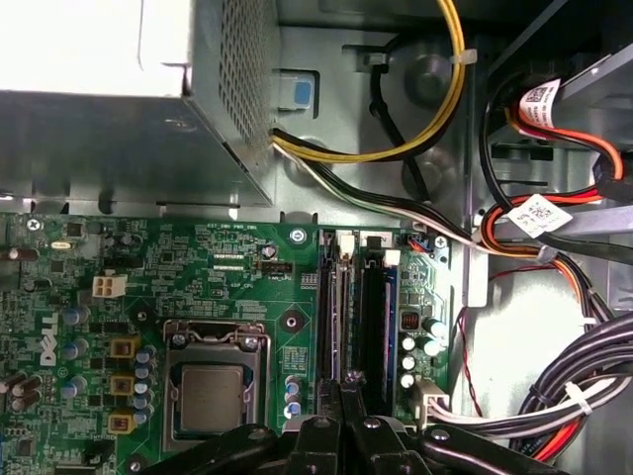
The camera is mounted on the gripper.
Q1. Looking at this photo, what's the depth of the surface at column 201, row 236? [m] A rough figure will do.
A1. Roughly 0.20 m.

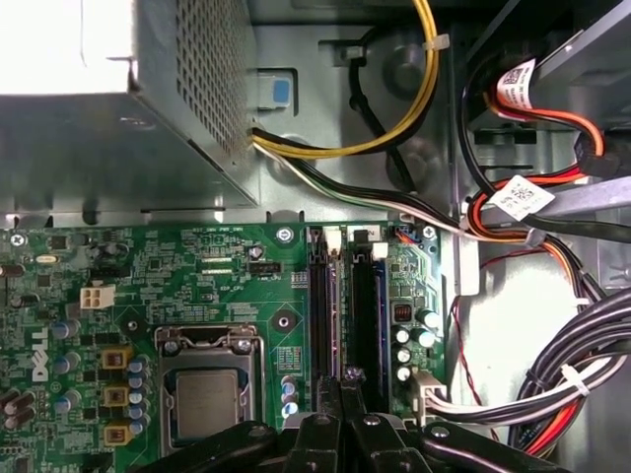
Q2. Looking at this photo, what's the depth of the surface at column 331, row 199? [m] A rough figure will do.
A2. Roughly 0.21 m.

